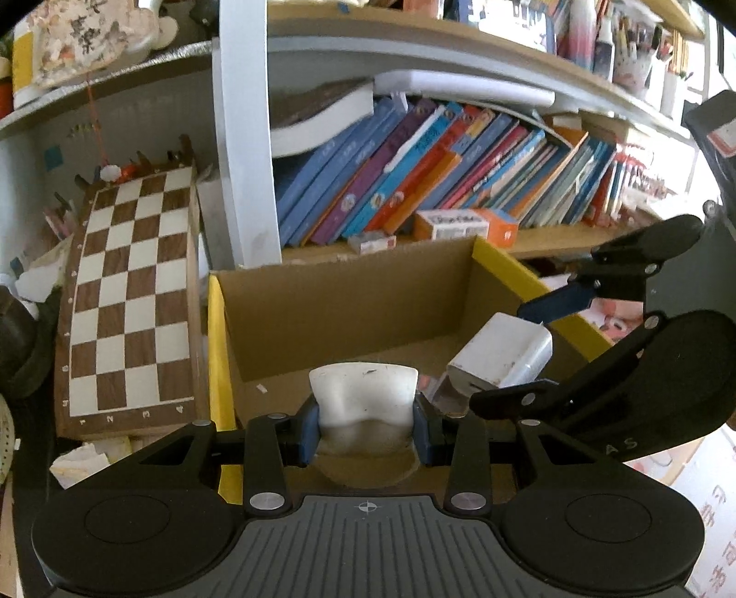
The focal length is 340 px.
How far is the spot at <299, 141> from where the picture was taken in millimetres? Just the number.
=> 310
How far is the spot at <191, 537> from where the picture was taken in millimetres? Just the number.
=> 45
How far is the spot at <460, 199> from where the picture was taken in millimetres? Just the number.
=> 462
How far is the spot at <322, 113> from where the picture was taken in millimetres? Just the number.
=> 301
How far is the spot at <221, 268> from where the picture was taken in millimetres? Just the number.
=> 401
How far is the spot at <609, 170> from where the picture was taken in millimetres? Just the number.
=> 518
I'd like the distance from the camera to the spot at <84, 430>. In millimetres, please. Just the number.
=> 195
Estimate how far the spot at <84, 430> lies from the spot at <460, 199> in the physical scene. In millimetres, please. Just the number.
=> 520
